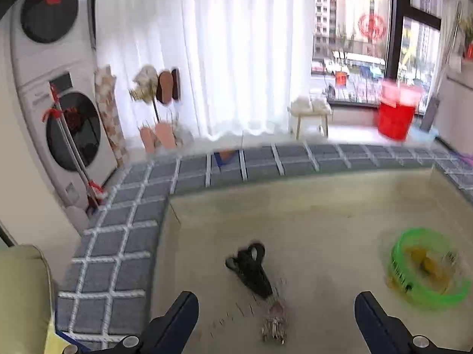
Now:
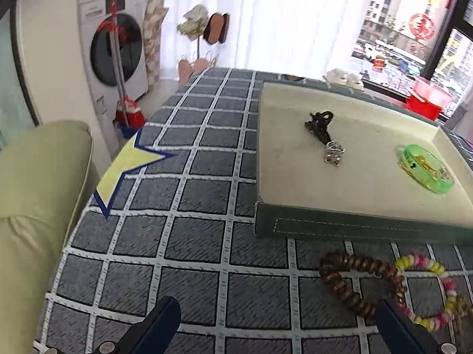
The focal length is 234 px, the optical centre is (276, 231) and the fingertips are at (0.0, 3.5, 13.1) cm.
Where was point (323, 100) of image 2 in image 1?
[260, 198]
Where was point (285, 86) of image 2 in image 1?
[201, 195]
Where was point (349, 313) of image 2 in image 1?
out of view
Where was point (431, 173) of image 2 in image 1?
[437, 284]
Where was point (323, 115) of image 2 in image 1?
[250, 252]
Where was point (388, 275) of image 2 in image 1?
out of view
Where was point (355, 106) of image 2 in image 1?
[308, 190]
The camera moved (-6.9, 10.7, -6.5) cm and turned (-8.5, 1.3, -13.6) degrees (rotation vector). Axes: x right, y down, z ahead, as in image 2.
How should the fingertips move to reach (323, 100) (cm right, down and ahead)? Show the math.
Same point in image 1: (260, 198)
Lens distortion: too large to triangulate
Depth by eye: about 26.4 cm
Right of the camera: about 6.1 cm
Down from the camera: about -17.1 cm
From the fingertips = (right, down, depth) - fingertips = (6.1, -17.1, 26.4) - (0.0, 3.5, 13.1) = (6.1, -20.6, 13.3) cm
Between the fingers? no
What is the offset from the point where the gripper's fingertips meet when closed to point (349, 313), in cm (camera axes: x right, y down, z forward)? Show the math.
Same point in image 1: out of view, so can't triangulate
Depth by eye: about 13.6 cm
Right of the camera: about 4.6 cm
Down from the camera: about 5.2 cm
From the fingertips = (right, down, depth) - fingertips = (4.6, 5.2, 13.6) - (0.0, 3.5, 13.1) = (4.6, 1.7, 0.5) cm
Between the fingers? maybe
